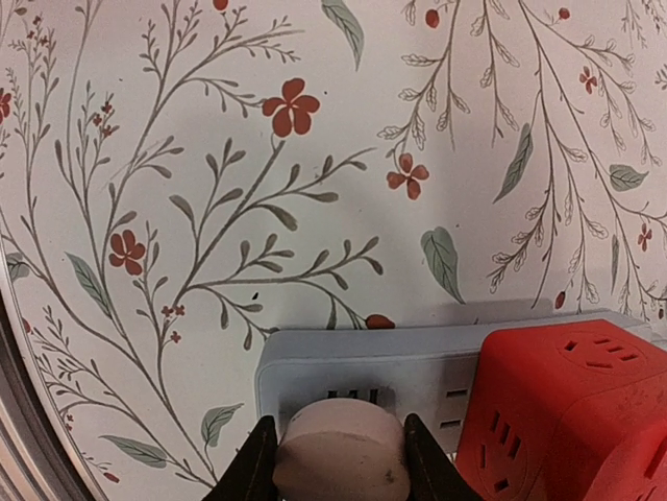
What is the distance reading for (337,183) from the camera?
11.8 centimetres

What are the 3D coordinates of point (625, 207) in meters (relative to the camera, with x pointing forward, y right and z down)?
(0.133, 0.143, -0.020)

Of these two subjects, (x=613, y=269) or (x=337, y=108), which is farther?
(x=613, y=269)

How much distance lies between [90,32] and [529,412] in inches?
7.43

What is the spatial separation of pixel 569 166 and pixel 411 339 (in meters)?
0.100

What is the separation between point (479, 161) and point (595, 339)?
0.074 m

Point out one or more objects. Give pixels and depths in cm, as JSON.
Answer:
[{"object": "plug", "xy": [339, 451], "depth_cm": 7.1}, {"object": "power strip", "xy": [354, 367], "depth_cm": 9.9}]

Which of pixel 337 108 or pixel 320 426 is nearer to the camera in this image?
pixel 320 426

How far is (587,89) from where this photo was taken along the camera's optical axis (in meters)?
0.121

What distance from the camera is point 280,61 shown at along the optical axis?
0.108 metres

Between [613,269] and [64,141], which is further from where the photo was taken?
[613,269]

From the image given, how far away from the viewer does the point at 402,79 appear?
0.373ft

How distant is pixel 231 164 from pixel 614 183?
167 mm

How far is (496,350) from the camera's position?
92mm

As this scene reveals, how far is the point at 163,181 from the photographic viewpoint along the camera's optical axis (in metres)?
0.111

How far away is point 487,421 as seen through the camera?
9.0cm

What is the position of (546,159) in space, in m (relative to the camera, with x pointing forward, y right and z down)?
(0.124, 0.086, -0.036)

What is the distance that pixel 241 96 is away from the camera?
0.358 feet
